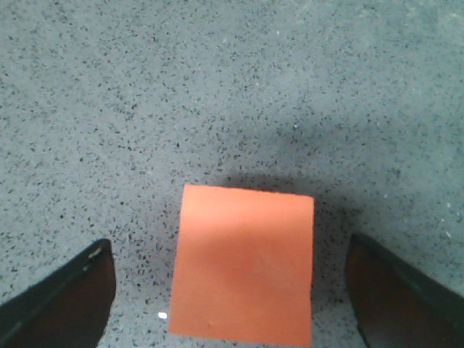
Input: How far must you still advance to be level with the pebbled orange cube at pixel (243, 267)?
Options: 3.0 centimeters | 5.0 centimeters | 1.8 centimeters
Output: 3.0 centimeters
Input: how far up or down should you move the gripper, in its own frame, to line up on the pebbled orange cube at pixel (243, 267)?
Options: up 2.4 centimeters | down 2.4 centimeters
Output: down 2.4 centimeters
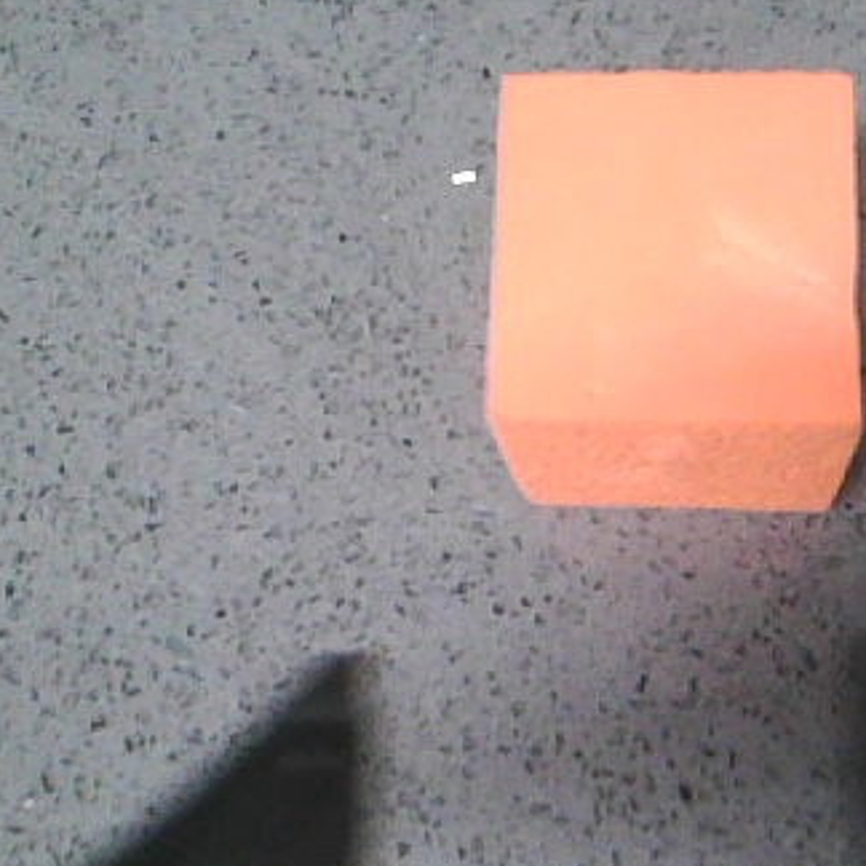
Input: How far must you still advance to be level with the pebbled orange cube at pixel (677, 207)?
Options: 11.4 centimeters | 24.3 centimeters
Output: 11.4 centimeters
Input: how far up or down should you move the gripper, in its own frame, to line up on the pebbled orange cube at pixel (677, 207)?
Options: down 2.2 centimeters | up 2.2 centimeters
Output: up 2.2 centimeters
